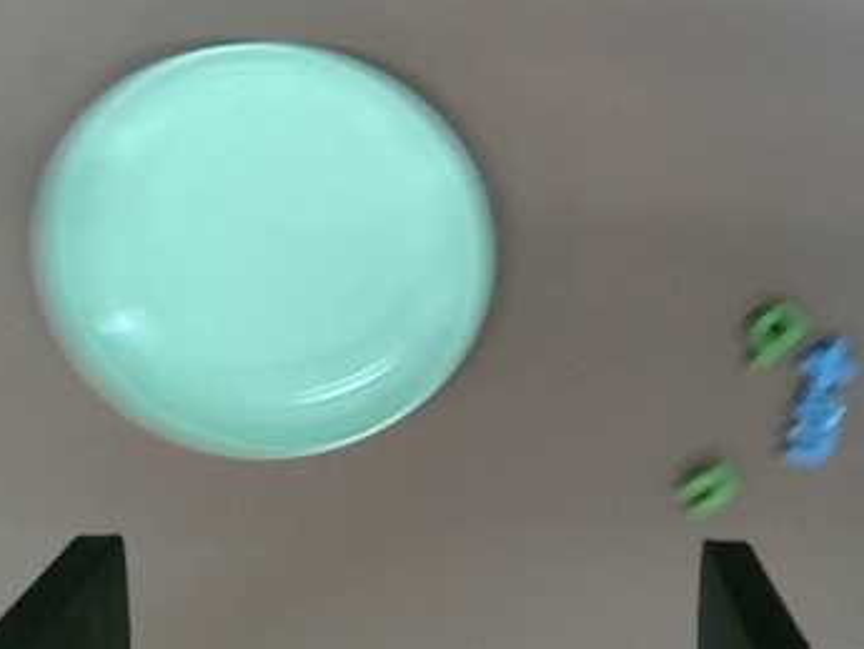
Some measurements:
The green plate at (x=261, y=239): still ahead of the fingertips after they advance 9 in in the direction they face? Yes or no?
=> yes
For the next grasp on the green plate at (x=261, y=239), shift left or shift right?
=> From the hand's current position, the green plate at (x=261, y=239) is to the left.
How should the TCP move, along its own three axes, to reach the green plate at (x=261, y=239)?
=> The TCP reaches the green plate at (x=261, y=239) after a tool-frame translation of 3.6 in left, 1.2 in up and 11.9 in forward.
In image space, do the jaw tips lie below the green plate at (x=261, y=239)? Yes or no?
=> Yes.
